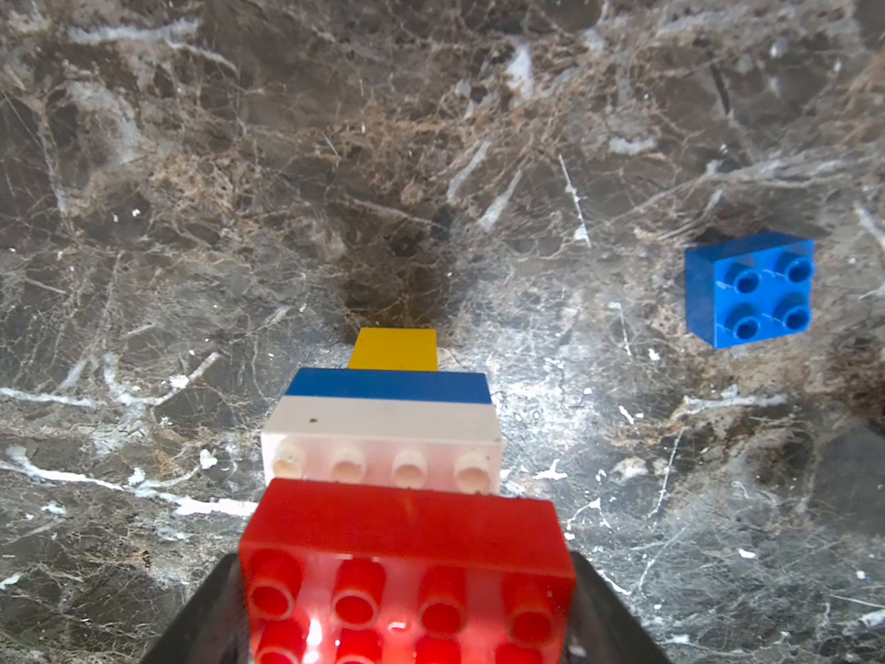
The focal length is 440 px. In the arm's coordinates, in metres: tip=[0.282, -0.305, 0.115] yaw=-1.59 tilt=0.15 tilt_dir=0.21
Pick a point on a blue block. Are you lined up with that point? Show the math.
Blue block: at (748, 279)
Where the gripper would land: (400, 582)
Offset right in the picture: about 0.116 m
Offset up in the picture: about 0.046 m
Picture right, in the arm's axes = (cos(yaw), sin(yaw)) = (cos(-1.59), sin(-1.59)) = (-0.019, -1.000)
Picture up, in the arm's axes = (-sin(yaw), cos(yaw)) = (1.000, -0.019)
Move = offset right * picture right + offset up * picture up = 0.116 * (-0.019, -1.000) + 0.046 * (1.000, -0.019) = (0.044, -0.117) m
New position = tip + move = (0.282, -0.305) + (0.044, -0.117) = (0.326, -0.422) m
Distance to move = sqrt(0.044^2 + (-0.117)^2) = 0.125 m
Lined up (within 0.02 m)? 0.125 >= 0.02, so no
